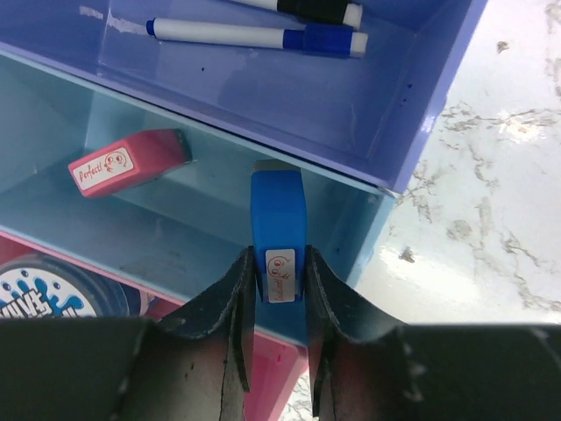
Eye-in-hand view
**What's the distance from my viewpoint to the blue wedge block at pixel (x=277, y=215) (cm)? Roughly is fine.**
Around 12 cm.

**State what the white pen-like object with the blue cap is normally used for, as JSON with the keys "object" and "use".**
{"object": "marker", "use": "writing or drawing"}

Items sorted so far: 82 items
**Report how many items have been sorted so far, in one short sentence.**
So far, 82 items have been sorted.

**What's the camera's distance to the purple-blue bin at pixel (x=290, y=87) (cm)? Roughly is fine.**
That's 18 cm.

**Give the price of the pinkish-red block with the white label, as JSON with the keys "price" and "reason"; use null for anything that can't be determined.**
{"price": null, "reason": "The photo doesn't show what the block cost, so I can't tell."}

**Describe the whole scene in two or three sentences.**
Several colorful plastic bins sit side by side on a light, marble-patterned surface, holding markers, small labeled blocks and a round object. A black gripper reaches in from the bottom of the view, with its fingertips at a blue block over the light-blue bin.

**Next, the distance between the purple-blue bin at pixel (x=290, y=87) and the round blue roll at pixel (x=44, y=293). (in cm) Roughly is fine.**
Close to 15 cm.

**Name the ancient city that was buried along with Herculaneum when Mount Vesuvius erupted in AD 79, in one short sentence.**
The city was Pompeii.

